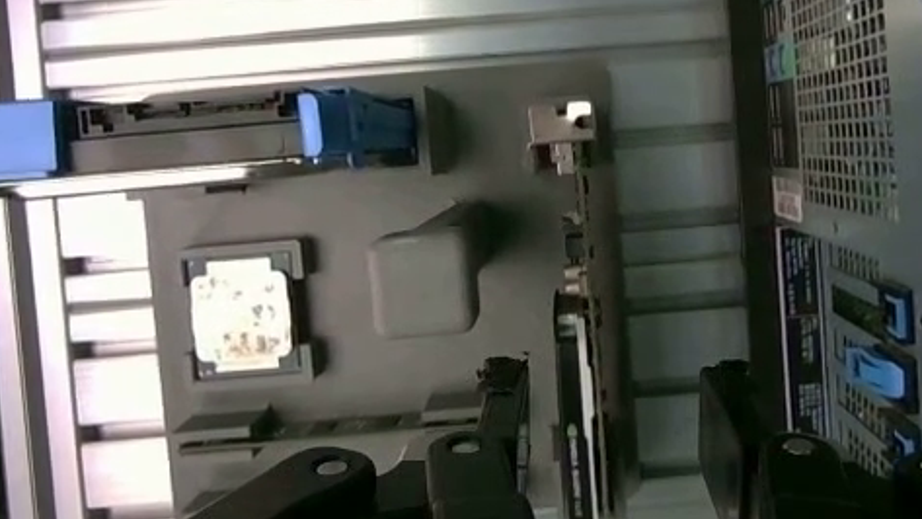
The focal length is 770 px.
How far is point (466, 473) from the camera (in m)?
0.10
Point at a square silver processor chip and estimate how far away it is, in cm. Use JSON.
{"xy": [238, 299], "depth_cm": 33.8}
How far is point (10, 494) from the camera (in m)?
0.36
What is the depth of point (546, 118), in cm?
23.5
